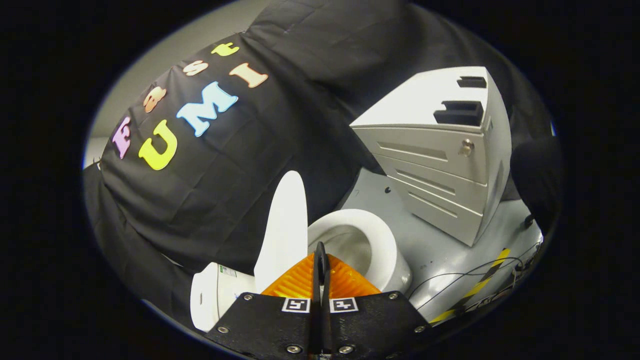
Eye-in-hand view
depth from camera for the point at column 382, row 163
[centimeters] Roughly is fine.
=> 54 cm
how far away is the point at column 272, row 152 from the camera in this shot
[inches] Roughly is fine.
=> 38 in
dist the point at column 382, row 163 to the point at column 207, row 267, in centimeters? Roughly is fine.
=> 75 cm
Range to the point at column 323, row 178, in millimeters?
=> 1142 mm
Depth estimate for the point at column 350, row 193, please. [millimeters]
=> 1221 mm
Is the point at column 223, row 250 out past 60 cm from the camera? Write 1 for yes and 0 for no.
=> 1
